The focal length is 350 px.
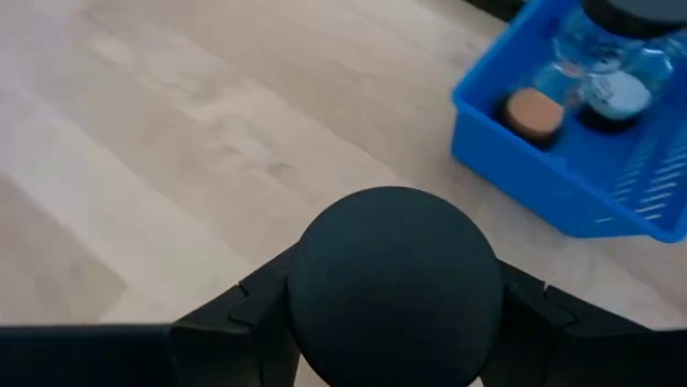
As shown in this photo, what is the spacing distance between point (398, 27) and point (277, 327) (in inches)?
9.97

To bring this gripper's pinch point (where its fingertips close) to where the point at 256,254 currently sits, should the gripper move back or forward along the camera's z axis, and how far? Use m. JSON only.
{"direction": "forward", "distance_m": 0.083}

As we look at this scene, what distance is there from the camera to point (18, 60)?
0.779ft

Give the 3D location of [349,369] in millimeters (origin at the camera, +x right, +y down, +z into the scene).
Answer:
(1, 32, 64)

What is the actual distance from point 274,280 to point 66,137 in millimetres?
218

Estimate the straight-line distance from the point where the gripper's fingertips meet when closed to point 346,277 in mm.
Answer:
41

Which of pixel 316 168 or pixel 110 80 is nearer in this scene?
pixel 316 168

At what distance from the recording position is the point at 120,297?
7.11 inches

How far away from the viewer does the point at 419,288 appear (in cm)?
6.8

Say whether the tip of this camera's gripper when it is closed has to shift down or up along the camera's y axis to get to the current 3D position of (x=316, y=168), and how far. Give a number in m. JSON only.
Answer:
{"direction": "up", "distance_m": 0.035}

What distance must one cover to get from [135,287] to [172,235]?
0.032 m

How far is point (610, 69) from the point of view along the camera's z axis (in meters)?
0.201

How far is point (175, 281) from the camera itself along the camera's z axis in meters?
0.185

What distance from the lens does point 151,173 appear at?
8.22 inches

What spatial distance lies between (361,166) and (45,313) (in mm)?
185

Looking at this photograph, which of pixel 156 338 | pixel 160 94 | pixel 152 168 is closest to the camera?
pixel 156 338

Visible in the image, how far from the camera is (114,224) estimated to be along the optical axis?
196mm

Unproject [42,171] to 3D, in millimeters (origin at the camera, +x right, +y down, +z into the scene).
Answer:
(-181, -14, 207)

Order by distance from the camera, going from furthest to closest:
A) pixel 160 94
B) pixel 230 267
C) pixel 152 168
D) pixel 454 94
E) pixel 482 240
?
pixel 160 94
pixel 152 168
pixel 230 267
pixel 454 94
pixel 482 240

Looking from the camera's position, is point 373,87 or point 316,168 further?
point 373,87

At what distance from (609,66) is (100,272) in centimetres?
30.7

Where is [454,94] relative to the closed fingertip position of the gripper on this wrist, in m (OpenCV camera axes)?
(0.042, -0.067, 0.059)

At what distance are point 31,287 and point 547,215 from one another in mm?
279

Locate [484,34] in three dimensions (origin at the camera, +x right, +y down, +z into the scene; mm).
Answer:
(106, -122, 263)

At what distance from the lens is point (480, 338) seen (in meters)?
0.066

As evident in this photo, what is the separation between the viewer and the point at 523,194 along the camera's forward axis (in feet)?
0.628

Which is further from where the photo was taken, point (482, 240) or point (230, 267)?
point (230, 267)
